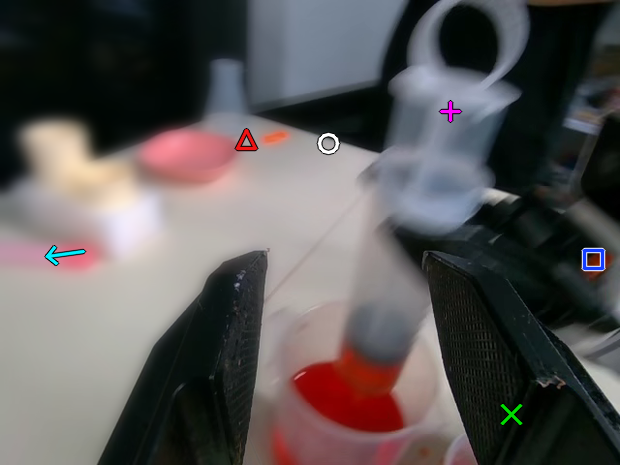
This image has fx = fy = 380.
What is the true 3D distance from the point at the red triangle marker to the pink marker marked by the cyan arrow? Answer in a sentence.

The vector from the point at the red triangle marker to the pink marker marked by the cyan arrow has a length of 42.0 cm.

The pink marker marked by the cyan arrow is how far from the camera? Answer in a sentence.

The camera's distance to the pink marker marked by the cyan arrow comes out to 39.7 cm.

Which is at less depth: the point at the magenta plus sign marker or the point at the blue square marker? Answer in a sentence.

Of the point at the magenta plus sign marker and the point at the blue square marker, the one in front from the camera's view is the point at the magenta plus sign marker.

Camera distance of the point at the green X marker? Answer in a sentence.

In this image, the depth of the point at the green X marker is roughly 6.2 cm.

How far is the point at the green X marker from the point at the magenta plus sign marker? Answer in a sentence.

The real-world distance between the point at the green X marker and the point at the magenta plus sign marker is approximately 8.8 cm.

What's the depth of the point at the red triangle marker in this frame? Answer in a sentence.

Measured from the camera, the point at the red triangle marker is 72.9 cm away.

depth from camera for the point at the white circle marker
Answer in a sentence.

The camera's distance to the point at the white circle marker comes out to 76.4 cm.

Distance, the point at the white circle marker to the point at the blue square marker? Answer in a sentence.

The direct distance between the point at the white circle marker and the point at the blue square marker works out to 65.1 cm.

